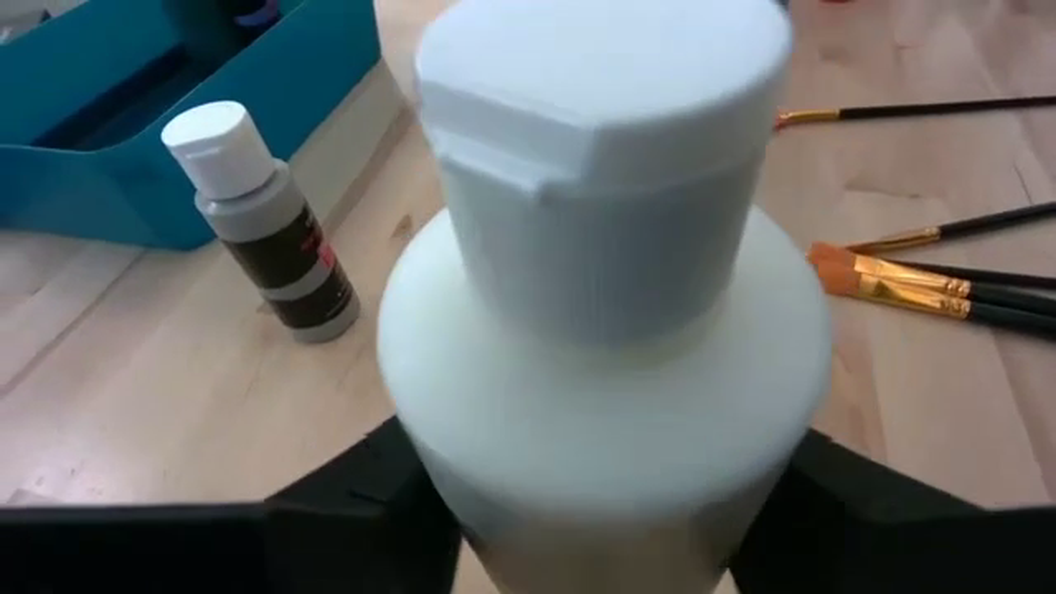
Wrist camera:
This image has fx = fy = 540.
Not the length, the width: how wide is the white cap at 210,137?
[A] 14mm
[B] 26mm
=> [B]
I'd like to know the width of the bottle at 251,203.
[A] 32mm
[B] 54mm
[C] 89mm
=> [A]
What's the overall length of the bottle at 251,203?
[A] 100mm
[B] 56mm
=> [A]
